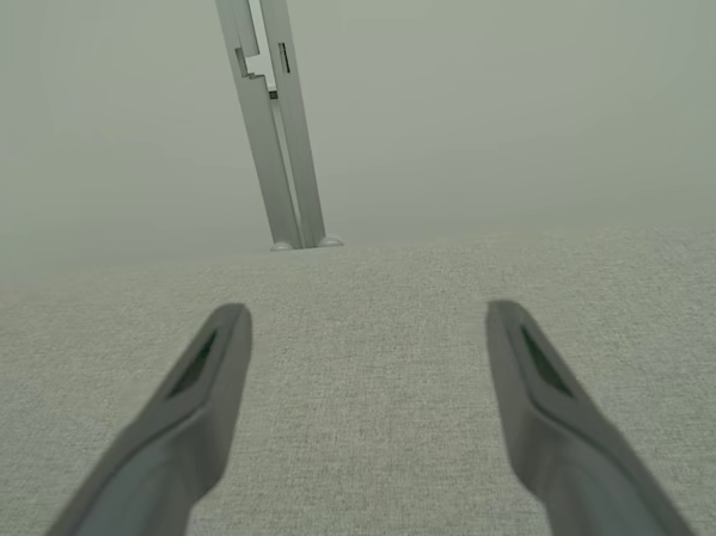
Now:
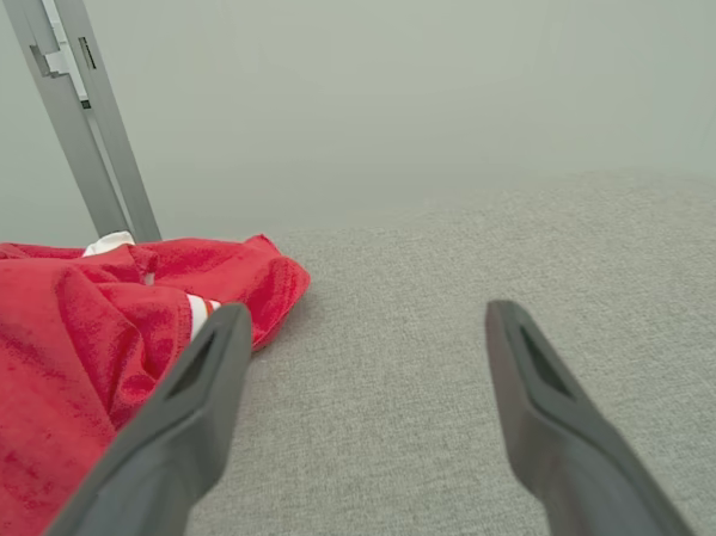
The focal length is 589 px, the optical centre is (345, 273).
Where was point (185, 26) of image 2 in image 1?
[377, 36]
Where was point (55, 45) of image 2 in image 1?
[256, 49]
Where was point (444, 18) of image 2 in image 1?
[637, 36]
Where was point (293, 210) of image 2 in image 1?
[455, 219]
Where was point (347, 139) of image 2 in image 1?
[519, 152]
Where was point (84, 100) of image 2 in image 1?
[274, 101]
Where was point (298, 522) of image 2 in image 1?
[539, 526]
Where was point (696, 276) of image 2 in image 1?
out of view
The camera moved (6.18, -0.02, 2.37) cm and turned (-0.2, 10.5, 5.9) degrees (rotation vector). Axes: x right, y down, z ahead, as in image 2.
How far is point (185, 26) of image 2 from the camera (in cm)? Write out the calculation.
Same point in image 1: (377, 36)
Lens distortion: small
With the camera's turn undone = (377, 36) rotated by (0.2, -10.5, -5.9) degrees = (244, 35)
Parallax in x = 244 - 185 = 59 px
Pixels from centre = 244 - 345 = -101 px
Depth = (focal length * move right - pixels from centre * move ahead) / parallax = (589 * 6.18 - (-101) * 2.37) / 59 = (3640.02 - (-239.37)) / 59 = 3879.39 / 59 = 65.8 cm
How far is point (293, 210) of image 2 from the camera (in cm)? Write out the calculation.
Same point in image 1: (455, 219)
Lens distortion: small
With the camera's turn undone = (455, 219) rotated by (0.2, -10.5, -5.9) degrees = (340, 212)
Parallax in x = 340 - 293 = 47 px
Pixels from centre = 340 - 345 = -5 px
Depth = (focal length * move right - pixels from centre * move ahead) / parallax = (589 * 6.18 - (-5) * 2.37) / 47 = (3640.02 - (-11.85)) / 47 = 3651.87 / 47 = 77.7 cm
